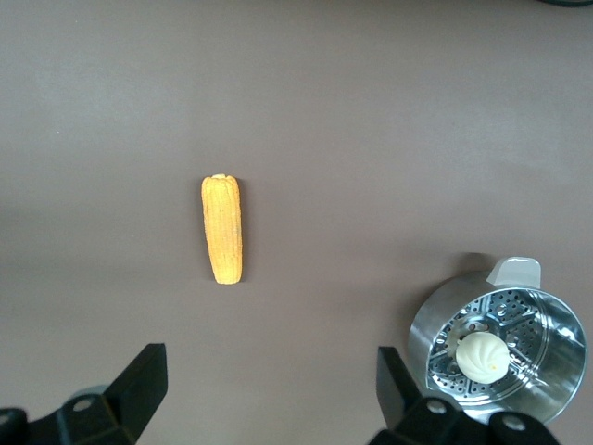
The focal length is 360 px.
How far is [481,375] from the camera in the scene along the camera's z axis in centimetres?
54.0

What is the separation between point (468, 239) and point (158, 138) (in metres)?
0.483

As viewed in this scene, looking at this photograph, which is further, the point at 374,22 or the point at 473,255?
the point at 473,255

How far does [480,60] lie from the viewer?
503 millimetres

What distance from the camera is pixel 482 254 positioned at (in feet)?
1.826

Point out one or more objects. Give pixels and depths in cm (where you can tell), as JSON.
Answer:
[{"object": "round white bun", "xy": [481, 356], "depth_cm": 53.8}, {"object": "perforated steamer bowl", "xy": [445, 324]}]

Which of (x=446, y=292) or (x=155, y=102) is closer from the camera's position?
(x=155, y=102)

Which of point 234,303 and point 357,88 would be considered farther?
point 234,303

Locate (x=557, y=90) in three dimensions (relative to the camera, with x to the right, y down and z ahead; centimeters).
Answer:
(37.6, -19.4, 51.6)

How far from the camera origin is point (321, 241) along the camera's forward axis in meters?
0.540

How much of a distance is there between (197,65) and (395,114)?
11.13 inches

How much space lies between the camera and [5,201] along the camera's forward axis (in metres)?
0.506

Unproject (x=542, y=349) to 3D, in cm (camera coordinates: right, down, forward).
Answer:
(39.8, 20.4, 58.0)

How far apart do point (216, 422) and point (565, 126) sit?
712 millimetres

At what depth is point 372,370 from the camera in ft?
1.915

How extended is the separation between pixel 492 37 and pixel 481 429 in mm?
556

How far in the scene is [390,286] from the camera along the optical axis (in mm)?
558

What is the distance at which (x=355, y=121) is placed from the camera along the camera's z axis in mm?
510
